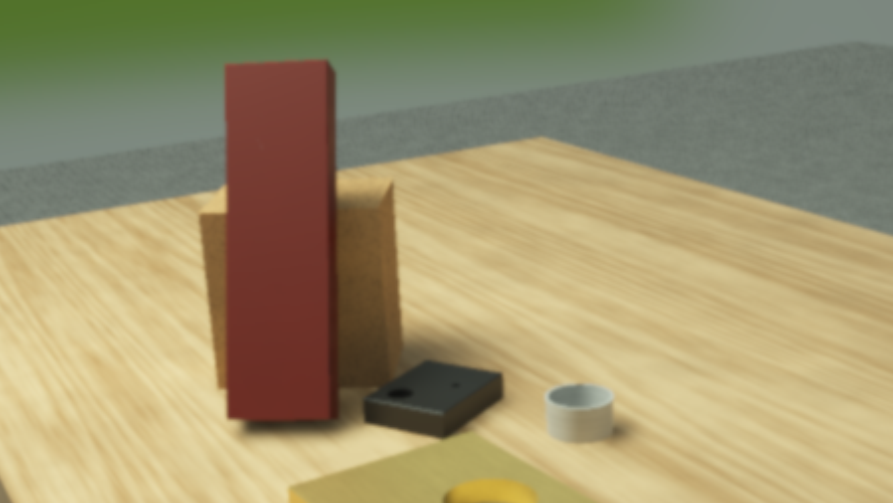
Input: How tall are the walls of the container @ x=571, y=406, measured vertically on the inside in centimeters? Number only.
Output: 1.6
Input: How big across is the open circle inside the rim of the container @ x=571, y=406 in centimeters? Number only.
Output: 3.1
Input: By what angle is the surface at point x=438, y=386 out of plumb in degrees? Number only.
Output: 90
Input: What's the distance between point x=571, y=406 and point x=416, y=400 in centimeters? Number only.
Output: 7.8
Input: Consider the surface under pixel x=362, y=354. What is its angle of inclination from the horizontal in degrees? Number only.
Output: 90
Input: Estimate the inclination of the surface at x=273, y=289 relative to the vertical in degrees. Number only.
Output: 23
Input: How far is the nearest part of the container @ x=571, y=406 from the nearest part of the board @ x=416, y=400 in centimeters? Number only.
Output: 3.8
